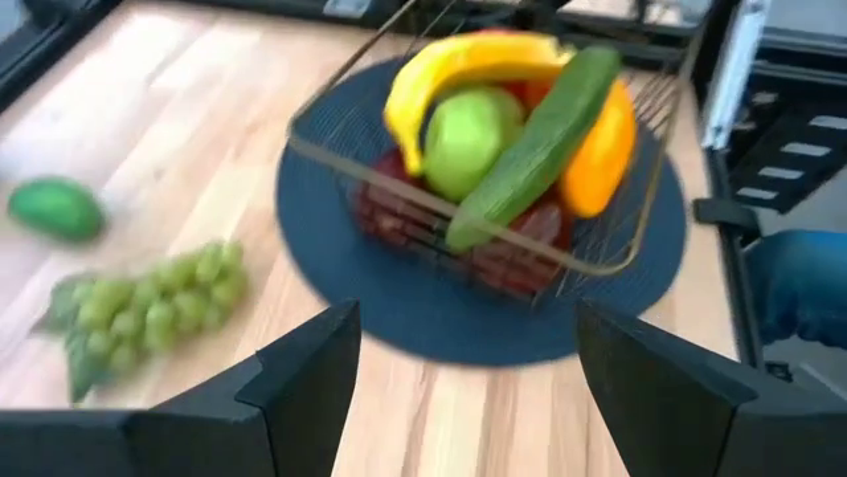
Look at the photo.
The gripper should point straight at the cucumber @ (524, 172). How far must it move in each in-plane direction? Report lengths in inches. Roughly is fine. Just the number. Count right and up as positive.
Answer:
2, 0
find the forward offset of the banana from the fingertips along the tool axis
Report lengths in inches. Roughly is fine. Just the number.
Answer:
10
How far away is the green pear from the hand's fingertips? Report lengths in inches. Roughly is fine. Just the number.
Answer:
8
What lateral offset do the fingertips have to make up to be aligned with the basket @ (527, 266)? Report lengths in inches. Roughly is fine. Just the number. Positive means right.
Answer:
2
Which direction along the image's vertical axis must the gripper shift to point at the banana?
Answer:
up
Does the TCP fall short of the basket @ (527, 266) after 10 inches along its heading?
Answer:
no
